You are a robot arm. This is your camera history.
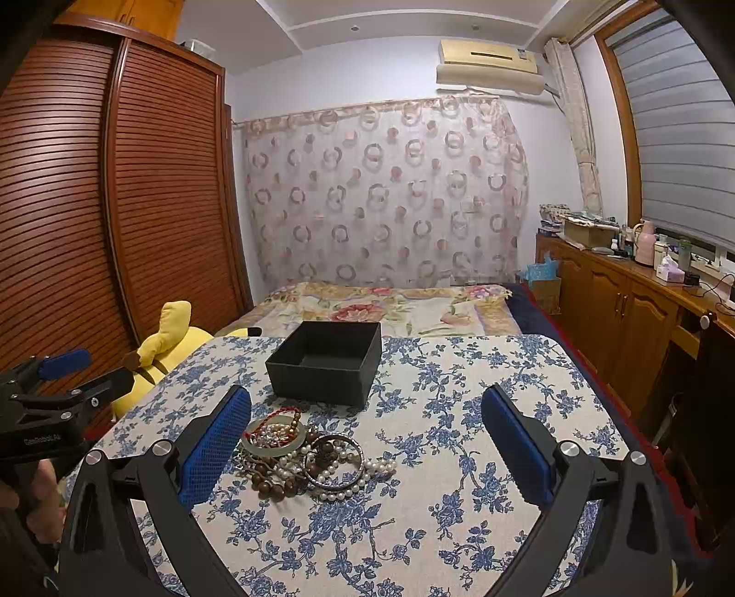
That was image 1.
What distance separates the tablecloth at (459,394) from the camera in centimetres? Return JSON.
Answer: {"answer_cm": 33.9}
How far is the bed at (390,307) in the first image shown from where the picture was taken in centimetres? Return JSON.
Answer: {"answer_cm": 137.5}
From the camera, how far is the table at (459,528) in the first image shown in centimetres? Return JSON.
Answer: {"answer_cm": 17.3}
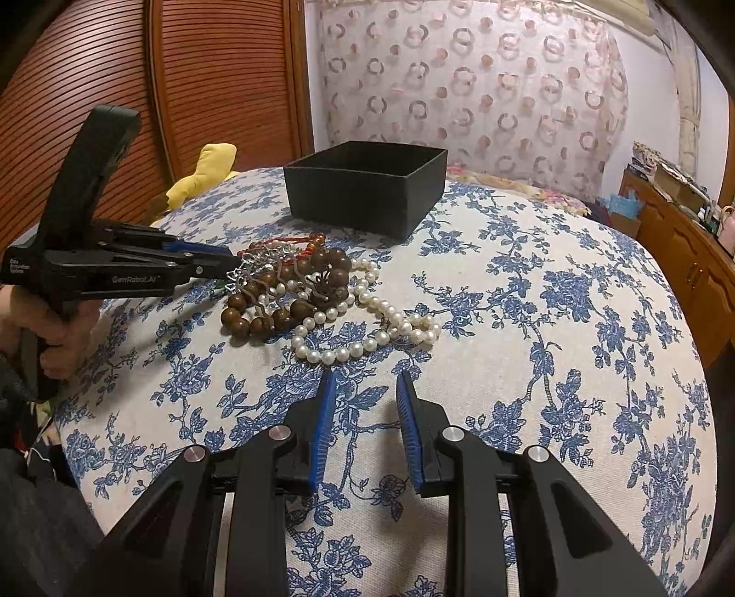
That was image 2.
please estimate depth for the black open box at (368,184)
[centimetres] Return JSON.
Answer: {"answer_cm": 21.3}
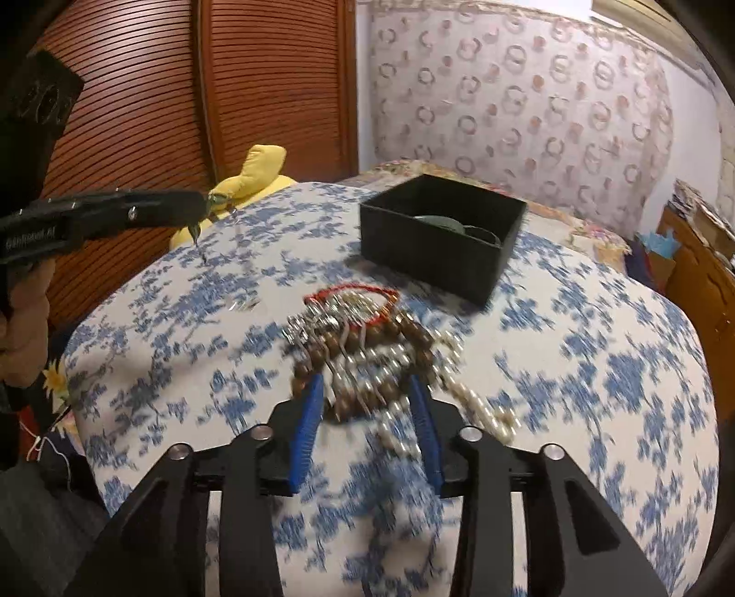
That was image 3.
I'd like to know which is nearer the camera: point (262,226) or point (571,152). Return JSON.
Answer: {"answer": "point (262,226)"}
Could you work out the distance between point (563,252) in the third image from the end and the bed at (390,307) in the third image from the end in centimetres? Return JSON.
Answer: {"answer_cm": 130.7}
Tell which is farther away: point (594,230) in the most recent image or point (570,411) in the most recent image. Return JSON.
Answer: {"answer": "point (594,230) in the most recent image"}
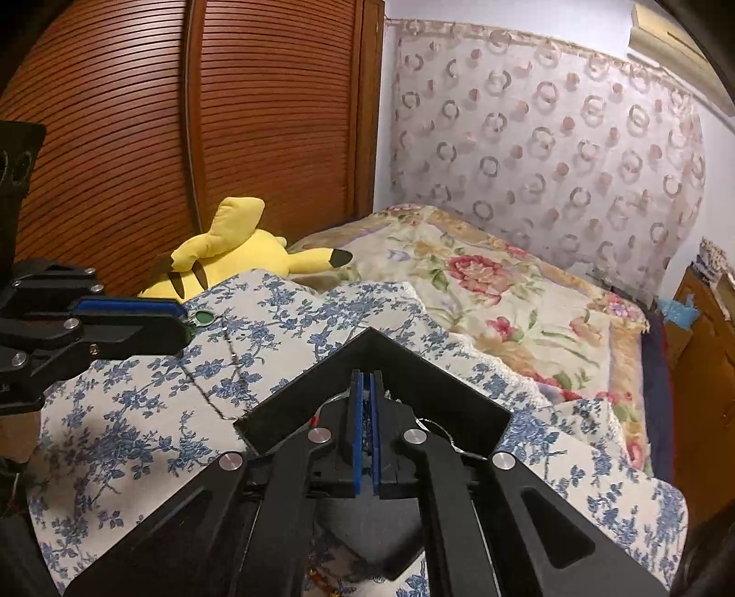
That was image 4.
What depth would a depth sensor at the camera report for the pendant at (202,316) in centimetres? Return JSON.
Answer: {"answer_cm": 31.3}
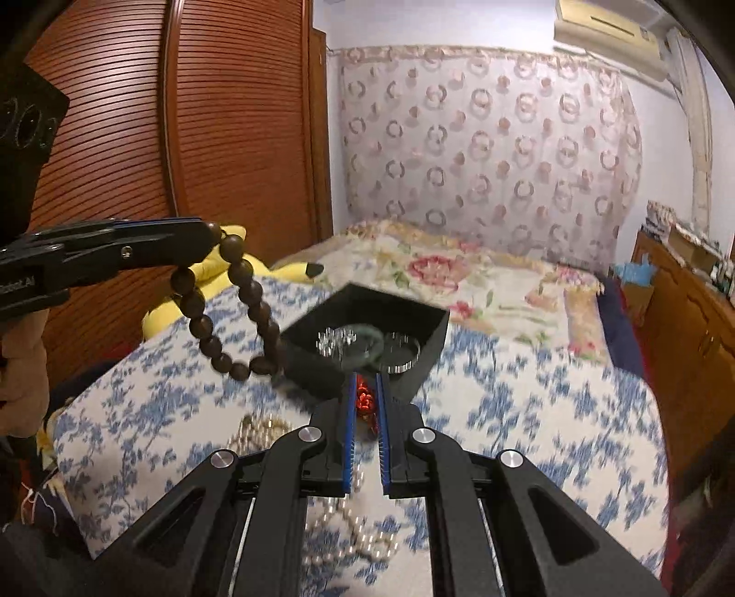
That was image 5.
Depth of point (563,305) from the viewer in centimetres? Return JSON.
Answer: {"answer_cm": 88.9}
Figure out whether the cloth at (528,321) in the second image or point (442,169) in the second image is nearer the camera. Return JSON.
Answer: {"answer": "cloth at (528,321) in the second image"}
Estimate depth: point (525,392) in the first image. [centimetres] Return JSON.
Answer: {"answer_cm": 31.7}
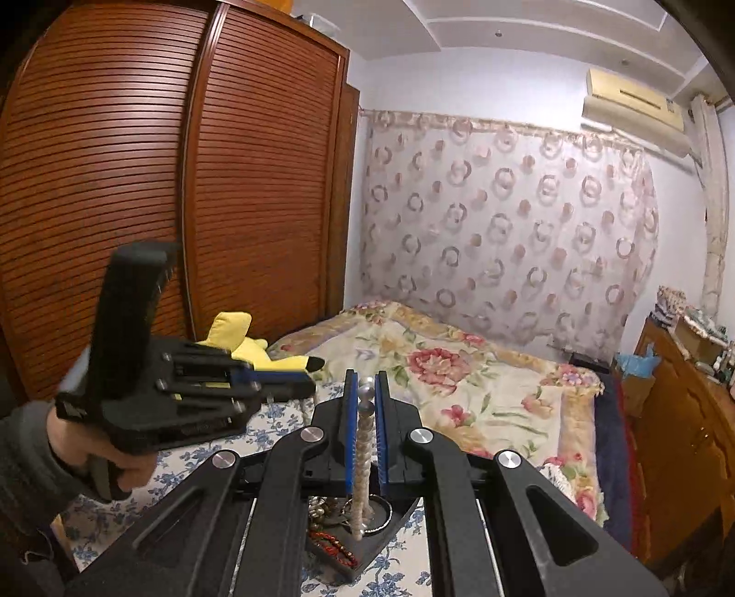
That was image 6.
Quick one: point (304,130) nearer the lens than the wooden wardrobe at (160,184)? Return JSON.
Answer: {"answer": false}
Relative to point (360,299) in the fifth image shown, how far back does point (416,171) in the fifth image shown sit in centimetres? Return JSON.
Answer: {"answer_cm": 156.6}
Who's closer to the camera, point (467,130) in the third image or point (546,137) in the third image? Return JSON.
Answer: {"answer": "point (546,137) in the third image"}
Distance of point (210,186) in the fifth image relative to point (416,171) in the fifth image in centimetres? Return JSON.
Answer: {"answer_cm": 155.2}
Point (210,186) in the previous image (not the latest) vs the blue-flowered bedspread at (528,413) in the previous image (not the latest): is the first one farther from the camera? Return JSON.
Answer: {"answer": true}
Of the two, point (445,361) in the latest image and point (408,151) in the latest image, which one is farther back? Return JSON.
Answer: {"answer": "point (408,151) in the latest image"}
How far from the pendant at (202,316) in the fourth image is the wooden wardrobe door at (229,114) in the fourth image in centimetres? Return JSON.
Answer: {"answer_cm": 69.1}
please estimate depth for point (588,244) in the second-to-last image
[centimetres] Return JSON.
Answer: {"answer_cm": 151.4}
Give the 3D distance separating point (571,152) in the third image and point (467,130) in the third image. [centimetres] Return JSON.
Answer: {"answer_cm": 77.0}
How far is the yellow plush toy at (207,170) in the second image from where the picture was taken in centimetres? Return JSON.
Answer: {"answer_cm": 57.4}
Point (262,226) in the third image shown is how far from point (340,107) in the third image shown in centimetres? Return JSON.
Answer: {"answer_cm": 113.2}
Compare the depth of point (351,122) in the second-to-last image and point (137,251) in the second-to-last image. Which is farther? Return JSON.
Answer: {"answer": "point (351,122) in the second-to-last image"}
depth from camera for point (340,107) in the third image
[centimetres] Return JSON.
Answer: {"answer_cm": 109.1}
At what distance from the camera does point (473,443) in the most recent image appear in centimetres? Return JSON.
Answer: {"answer_cm": 72.8}
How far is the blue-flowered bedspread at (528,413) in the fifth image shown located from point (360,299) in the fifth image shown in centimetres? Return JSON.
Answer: {"answer_cm": 23.0}
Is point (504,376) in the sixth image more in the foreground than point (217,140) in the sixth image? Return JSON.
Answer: {"answer": false}
